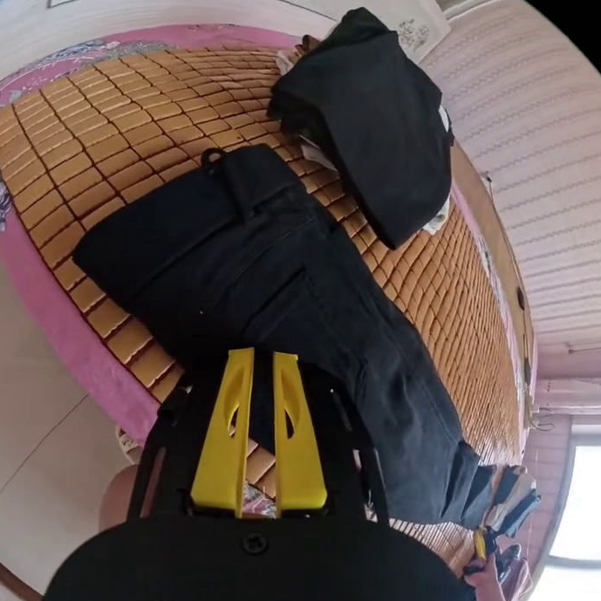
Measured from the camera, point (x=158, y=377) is 17 cm away.
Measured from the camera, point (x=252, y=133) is 29 cm away.
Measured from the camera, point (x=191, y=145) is 24 cm away.
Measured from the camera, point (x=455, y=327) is 48 cm away.
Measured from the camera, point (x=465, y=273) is 60 cm away.
